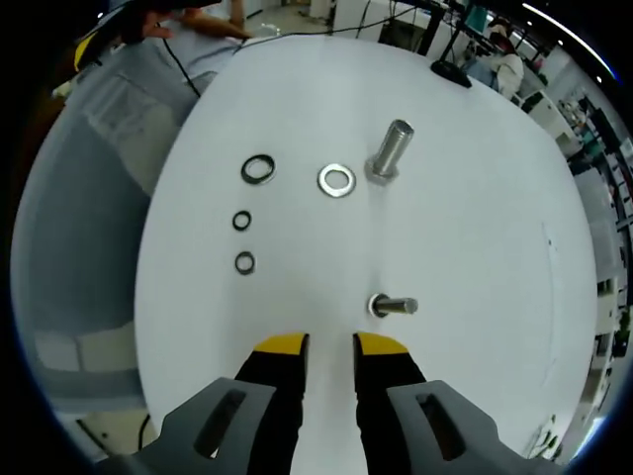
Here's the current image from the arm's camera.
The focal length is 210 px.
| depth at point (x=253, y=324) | 0.149 m |
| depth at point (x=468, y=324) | 0.160 m |
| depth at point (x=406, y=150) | 0.208 m |
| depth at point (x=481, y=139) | 0.240 m |
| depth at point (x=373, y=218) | 0.181 m |
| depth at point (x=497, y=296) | 0.170 m |
